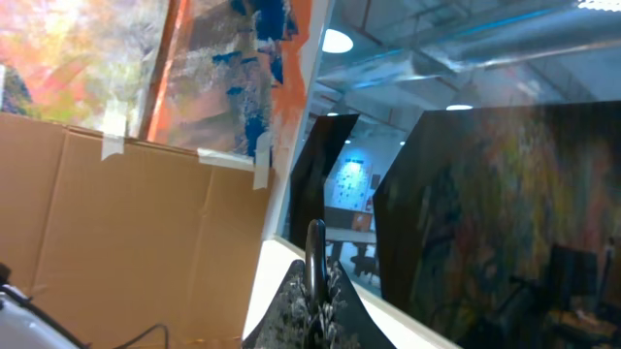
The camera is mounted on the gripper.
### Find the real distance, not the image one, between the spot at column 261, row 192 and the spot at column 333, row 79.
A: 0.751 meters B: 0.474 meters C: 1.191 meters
B: 0.474 meters

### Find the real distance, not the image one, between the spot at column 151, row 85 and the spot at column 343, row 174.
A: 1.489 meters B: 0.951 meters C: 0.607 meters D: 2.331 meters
C: 0.607 meters

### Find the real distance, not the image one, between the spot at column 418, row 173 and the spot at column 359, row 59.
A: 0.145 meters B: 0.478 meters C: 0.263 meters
B: 0.478 meters

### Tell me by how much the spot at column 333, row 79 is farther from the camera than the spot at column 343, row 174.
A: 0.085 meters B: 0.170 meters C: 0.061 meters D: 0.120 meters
B: 0.170 meters

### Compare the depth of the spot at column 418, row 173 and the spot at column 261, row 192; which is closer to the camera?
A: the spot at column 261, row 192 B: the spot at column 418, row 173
B: the spot at column 418, row 173

